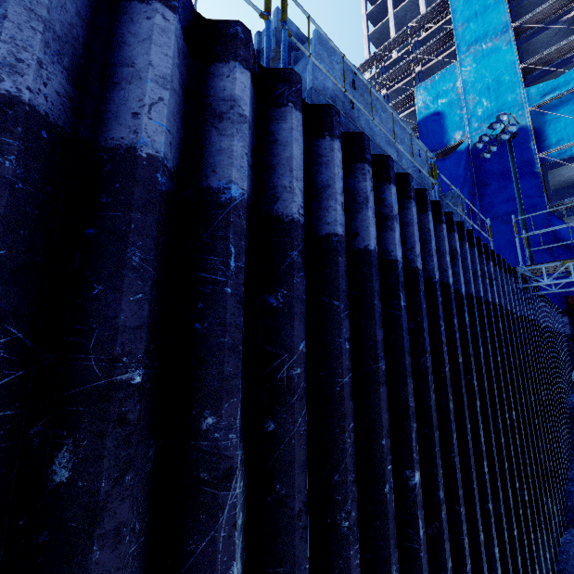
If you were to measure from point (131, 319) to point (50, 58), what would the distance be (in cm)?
112

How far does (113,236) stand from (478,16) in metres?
39.0

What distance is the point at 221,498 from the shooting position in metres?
1.38

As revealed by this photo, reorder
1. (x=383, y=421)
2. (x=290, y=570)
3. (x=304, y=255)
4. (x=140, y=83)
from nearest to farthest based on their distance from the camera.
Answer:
(x=140, y=83)
(x=290, y=570)
(x=304, y=255)
(x=383, y=421)

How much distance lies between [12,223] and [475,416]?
5011 mm

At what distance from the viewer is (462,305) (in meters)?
4.34

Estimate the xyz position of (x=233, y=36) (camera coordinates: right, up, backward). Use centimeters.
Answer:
(-35, 164, -196)

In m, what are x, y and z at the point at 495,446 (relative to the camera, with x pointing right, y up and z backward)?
(3.22, -2.46, -4.55)

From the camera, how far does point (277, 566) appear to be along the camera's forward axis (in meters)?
1.60

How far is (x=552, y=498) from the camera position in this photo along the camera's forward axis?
652cm

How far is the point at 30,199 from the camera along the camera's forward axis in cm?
112

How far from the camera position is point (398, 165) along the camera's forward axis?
5291 millimetres

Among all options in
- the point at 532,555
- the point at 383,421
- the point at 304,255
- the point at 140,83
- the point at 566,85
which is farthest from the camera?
the point at 566,85

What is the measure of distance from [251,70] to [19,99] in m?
1.44

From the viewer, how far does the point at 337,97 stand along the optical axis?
4138 millimetres

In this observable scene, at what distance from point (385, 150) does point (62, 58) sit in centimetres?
469

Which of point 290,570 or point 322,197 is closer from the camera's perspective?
point 290,570

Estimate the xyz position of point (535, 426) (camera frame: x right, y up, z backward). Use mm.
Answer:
(5488, -3067, -6526)

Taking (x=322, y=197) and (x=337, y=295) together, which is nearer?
(x=337, y=295)

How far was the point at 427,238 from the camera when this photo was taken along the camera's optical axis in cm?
384

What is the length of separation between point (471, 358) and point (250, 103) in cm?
424

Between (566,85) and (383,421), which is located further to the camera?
(566,85)

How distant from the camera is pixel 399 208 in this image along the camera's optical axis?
356cm
